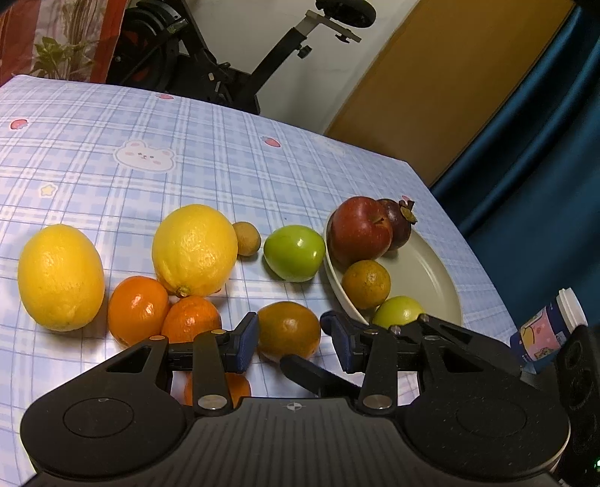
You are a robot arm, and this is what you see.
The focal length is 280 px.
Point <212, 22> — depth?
About 88.1 centimetres.
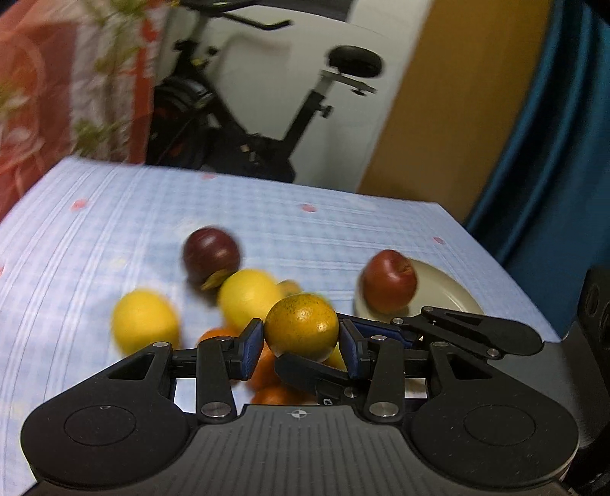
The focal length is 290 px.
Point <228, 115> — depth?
About 97.8 centimetres.
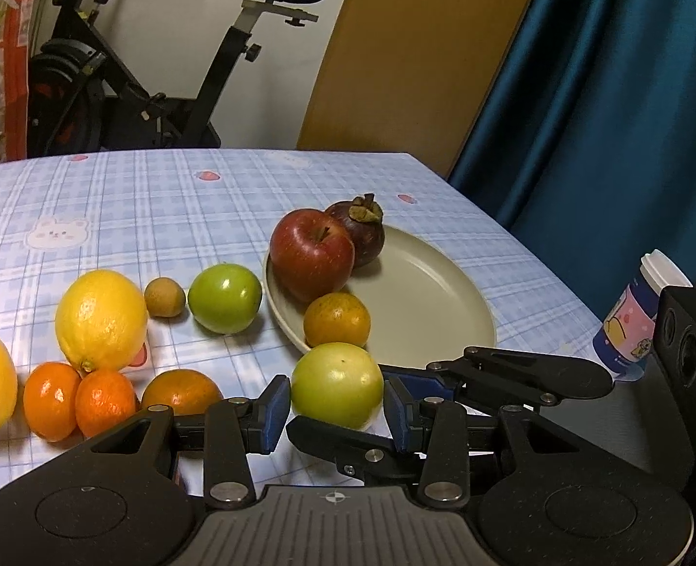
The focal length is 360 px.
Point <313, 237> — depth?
About 24.3 centimetres.
